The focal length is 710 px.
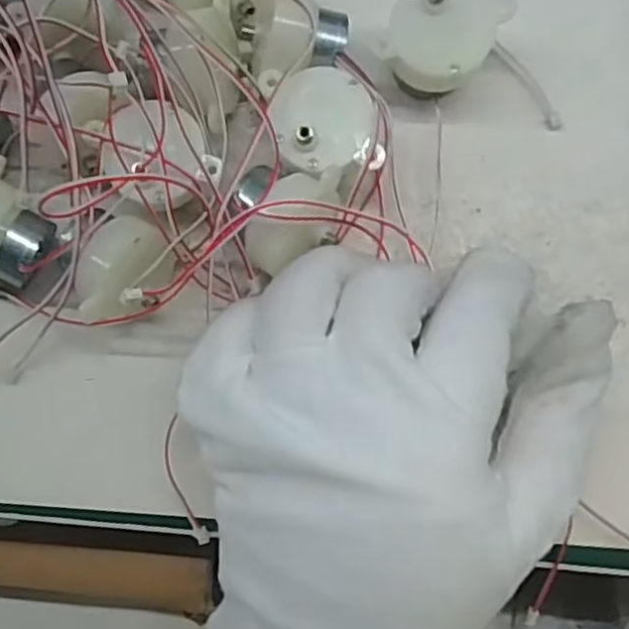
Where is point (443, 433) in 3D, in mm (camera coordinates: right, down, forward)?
(31, 30, 179)

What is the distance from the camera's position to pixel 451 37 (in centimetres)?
22.7

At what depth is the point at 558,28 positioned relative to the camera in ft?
0.828

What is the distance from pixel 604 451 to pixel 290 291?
111mm

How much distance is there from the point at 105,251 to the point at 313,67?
0.286ft

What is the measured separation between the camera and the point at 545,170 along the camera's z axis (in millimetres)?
246

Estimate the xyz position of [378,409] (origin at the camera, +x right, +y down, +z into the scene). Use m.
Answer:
(0.015, 0.024, 0.181)

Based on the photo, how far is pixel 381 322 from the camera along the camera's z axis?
18.9 cm

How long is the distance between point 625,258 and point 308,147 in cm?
11.0

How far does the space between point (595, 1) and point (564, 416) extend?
14.9cm

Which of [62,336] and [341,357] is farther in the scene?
[62,336]

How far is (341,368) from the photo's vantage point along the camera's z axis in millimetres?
188

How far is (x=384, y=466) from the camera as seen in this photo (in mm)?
176

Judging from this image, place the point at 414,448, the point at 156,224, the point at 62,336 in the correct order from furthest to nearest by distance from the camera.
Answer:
1. the point at 62,336
2. the point at 156,224
3. the point at 414,448

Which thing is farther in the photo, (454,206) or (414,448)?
(454,206)

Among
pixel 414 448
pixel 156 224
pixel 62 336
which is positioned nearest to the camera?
pixel 414 448

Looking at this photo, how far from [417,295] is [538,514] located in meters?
0.066

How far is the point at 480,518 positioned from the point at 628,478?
2.74 inches

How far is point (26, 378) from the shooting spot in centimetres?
23.1

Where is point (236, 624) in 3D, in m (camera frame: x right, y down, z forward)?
(-0.022, 0.088, 0.196)

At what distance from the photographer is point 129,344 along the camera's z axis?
234 millimetres

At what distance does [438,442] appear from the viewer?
0.178 meters
